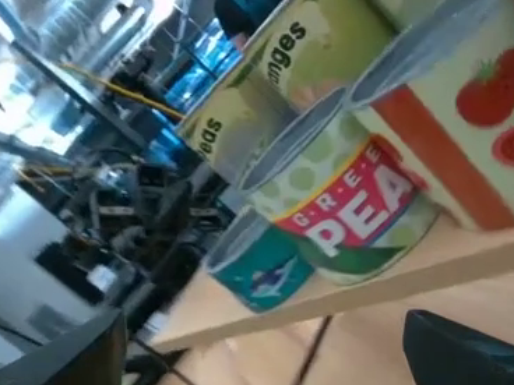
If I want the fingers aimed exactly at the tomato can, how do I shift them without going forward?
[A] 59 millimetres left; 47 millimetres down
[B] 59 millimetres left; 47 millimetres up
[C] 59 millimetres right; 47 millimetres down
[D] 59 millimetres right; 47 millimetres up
D
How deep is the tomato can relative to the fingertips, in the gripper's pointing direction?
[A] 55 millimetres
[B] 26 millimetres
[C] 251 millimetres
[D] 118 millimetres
B
